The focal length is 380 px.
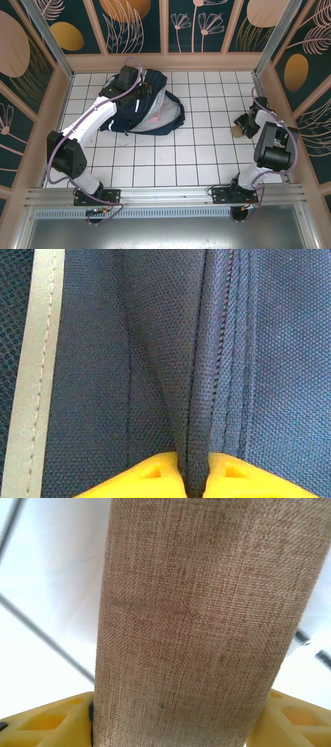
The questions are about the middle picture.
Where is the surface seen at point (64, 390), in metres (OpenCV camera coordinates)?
(-0.030, 0.005, 0.114)

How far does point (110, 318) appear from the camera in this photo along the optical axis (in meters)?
0.113

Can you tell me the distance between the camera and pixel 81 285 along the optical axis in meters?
0.117

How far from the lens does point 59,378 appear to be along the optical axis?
11.5cm

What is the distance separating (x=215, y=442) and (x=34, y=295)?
7.5 centimetres

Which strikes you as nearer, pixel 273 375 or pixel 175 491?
pixel 175 491

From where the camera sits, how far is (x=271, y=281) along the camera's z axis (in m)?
0.108

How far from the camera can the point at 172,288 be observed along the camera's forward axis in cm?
9.0

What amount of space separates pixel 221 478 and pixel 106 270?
7.1cm

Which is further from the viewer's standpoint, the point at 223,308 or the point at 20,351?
the point at 20,351

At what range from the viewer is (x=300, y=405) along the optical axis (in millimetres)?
103

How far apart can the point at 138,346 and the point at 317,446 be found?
5.7 centimetres

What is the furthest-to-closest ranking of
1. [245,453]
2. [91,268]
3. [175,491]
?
[91,268] → [245,453] → [175,491]

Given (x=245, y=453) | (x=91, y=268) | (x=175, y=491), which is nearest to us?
(x=175, y=491)

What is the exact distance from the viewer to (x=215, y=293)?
0.084 metres

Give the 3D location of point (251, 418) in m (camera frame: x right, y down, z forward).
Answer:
(0.022, 0.011, 0.097)

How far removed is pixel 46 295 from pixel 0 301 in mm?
20

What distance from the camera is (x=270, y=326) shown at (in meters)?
0.105

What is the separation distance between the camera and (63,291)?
11.8 cm

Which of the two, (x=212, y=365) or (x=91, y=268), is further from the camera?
(x=91, y=268)

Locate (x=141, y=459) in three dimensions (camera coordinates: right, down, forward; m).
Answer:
(-0.006, 0.023, 0.106)

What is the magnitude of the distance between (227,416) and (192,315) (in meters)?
0.024

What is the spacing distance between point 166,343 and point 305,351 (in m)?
0.043
